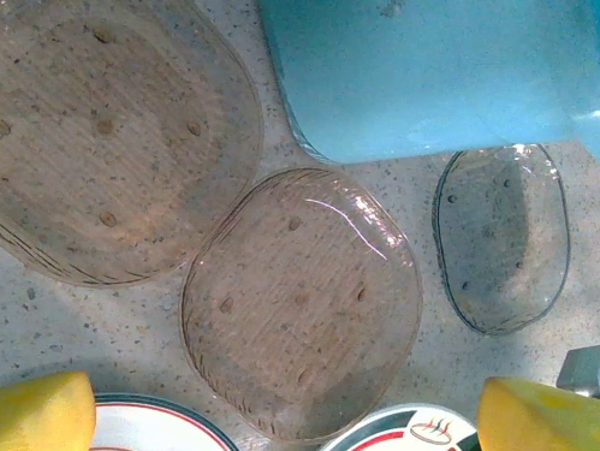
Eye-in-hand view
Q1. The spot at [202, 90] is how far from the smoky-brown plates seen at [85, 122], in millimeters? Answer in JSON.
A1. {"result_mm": 62}

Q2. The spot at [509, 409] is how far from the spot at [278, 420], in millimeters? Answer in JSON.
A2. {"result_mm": 214}

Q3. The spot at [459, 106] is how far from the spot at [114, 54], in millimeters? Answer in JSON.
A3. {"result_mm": 167}

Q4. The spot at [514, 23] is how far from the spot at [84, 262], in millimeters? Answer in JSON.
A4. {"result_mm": 201}

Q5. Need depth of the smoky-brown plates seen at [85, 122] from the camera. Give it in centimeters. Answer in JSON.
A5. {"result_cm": 22.3}

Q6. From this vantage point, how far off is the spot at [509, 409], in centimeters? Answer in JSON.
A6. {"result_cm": 8.2}

